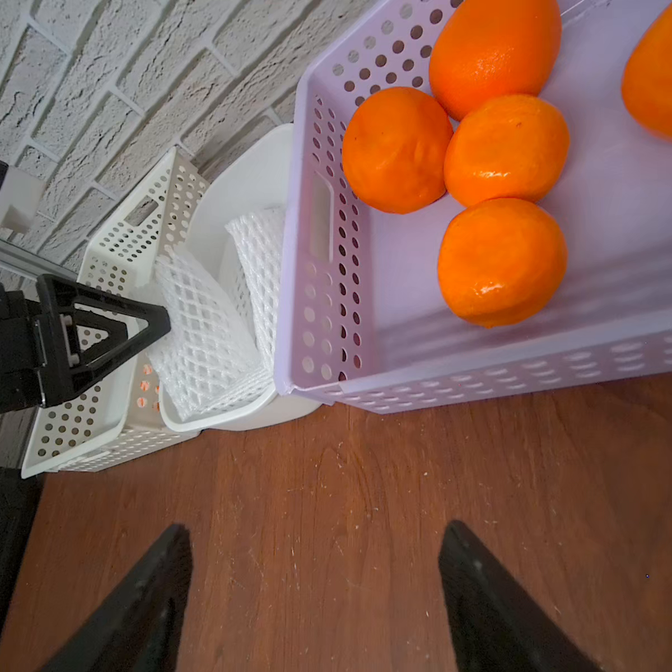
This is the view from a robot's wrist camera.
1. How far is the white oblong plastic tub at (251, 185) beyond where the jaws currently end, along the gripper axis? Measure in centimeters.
That'd be 33.4 cm.
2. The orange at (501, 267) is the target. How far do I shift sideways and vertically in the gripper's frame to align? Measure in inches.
The in-plane displacement from the gripper axis to the orange at (501, 267) amounts to 3.4 in to the right and 1.3 in up.
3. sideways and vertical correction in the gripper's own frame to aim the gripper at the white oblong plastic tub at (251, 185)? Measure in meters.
It's 0.069 m to the left and 0.040 m up.
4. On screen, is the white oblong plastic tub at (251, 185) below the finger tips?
No.
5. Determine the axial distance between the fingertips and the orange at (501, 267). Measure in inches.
I'd say 4.3 in.
